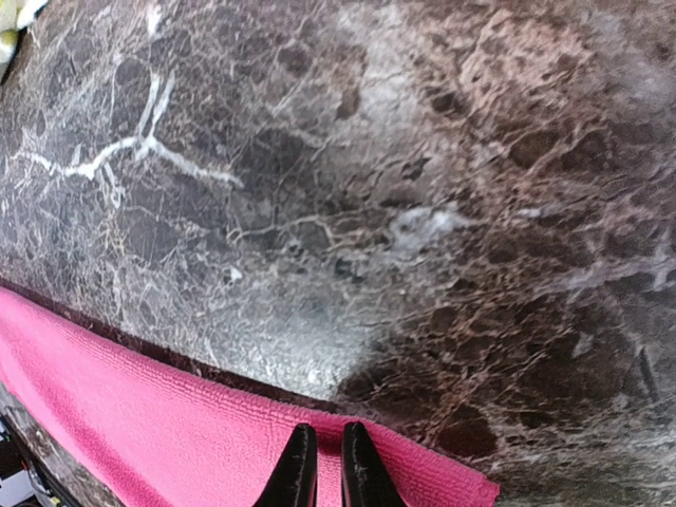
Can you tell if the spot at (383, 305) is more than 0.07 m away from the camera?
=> Yes.
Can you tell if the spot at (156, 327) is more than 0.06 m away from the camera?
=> Yes.
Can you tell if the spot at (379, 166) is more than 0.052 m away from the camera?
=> Yes.
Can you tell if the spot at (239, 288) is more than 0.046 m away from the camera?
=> Yes.
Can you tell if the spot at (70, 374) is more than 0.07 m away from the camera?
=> Yes.
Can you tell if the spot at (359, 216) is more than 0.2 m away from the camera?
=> No.
